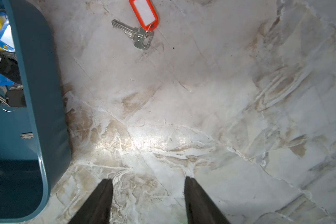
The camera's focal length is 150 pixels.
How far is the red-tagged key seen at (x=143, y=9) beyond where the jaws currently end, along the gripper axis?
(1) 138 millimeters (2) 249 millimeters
1
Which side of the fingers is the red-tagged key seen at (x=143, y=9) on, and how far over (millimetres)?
Left 9 millimeters.
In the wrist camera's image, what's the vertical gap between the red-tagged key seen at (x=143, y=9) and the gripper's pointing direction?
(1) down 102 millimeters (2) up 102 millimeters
2
